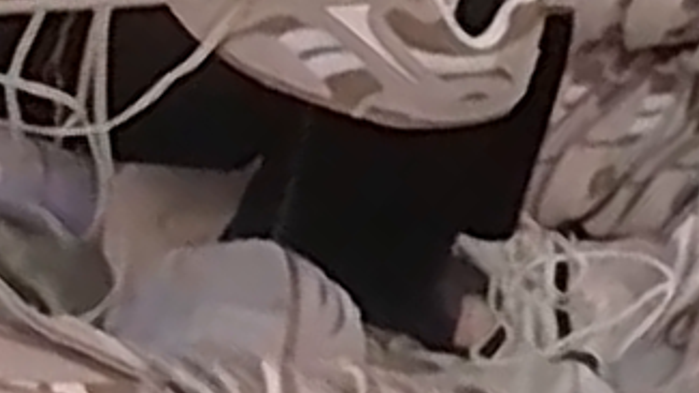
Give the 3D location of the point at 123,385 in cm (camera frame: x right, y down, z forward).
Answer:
(-11.1, 9.3, 73.6)

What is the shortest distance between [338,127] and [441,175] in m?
0.080

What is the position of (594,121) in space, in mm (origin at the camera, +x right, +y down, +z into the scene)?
(225, -69, 1367)

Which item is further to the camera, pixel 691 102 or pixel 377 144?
pixel 691 102

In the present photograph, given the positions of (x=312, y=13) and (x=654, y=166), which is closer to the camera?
(x=312, y=13)

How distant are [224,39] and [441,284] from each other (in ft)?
1.222

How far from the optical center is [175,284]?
110.0 cm

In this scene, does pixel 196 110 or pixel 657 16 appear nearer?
pixel 196 110

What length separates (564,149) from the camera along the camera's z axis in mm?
1369

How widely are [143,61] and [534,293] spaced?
17.02 inches

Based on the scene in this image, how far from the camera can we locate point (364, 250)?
3.412 ft

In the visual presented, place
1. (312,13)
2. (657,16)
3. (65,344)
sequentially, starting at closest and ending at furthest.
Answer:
1. (65,344)
2. (312,13)
3. (657,16)

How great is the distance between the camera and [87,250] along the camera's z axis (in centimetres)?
110.4

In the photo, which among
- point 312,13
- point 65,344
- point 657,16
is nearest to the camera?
point 65,344

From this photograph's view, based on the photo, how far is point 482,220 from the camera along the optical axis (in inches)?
43.34

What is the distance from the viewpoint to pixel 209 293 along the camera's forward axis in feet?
3.485

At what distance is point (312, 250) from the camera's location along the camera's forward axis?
40.85 inches

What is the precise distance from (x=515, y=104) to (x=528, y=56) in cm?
4.4

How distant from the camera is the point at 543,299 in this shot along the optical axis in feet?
4.157

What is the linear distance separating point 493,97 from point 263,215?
0.620 feet

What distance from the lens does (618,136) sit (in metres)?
1.365

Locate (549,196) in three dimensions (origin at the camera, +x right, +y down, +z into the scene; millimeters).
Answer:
(182, 0, 1354)

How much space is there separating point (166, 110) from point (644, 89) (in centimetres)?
52.5
